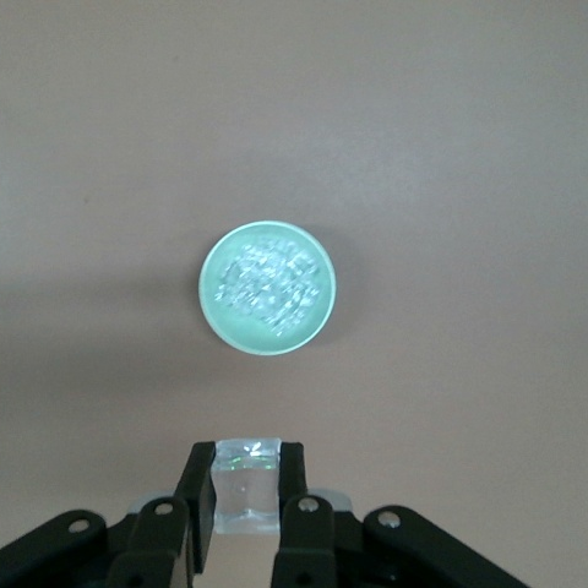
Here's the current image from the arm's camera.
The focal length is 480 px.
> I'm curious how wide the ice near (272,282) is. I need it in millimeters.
Something like 95 millimeters.
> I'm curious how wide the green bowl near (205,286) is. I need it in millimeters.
Something like 137 millimeters.
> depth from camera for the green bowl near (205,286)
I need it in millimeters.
478 millimeters from the camera.
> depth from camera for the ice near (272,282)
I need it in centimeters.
Depth: 49.8 centimeters.
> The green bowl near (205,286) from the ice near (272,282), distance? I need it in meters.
approx 0.070 meters
